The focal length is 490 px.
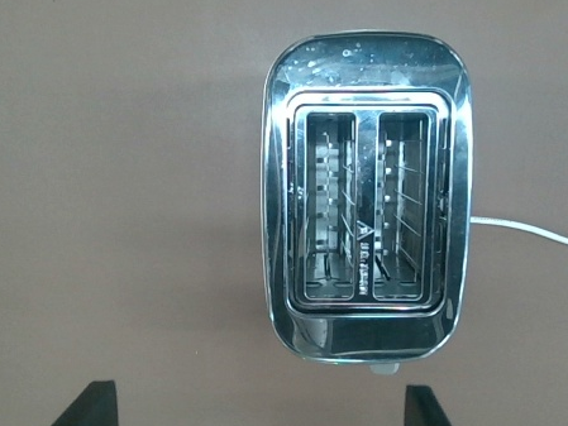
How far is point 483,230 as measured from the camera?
1.761 feet

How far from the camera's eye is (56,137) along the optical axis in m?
0.547

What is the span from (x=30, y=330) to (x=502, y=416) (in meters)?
0.566

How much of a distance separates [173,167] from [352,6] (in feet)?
0.842

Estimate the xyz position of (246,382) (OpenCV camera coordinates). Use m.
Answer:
(-0.044, 0.200, 0.576)

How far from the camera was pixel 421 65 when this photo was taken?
0.342 meters

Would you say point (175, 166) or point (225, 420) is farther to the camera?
point (225, 420)

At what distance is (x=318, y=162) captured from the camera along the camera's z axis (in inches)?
16.67

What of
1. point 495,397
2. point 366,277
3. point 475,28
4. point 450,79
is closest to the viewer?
point 450,79

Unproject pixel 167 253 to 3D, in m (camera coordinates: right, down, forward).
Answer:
(-0.131, 0.046, 0.559)

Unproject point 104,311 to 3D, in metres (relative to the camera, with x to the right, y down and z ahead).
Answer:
(-0.208, 0.115, 0.571)

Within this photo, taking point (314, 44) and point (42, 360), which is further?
point (42, 360)

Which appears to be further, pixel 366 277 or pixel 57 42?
pixel 57 42

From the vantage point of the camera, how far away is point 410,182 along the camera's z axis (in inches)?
15.88

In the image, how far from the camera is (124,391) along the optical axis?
0.584 metres

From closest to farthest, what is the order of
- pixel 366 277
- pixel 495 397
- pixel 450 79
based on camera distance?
1. pixel 450 79
2. pixel 366 277
3. pixel 495 397

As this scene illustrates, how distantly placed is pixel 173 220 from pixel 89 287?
0.129 m

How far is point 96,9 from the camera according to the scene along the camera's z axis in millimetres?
526

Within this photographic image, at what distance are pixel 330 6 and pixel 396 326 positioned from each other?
1.107 ft

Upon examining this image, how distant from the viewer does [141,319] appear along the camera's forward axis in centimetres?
57.1

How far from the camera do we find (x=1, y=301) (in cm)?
57.5

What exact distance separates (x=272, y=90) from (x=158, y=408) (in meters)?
0.422

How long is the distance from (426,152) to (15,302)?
49.3cm
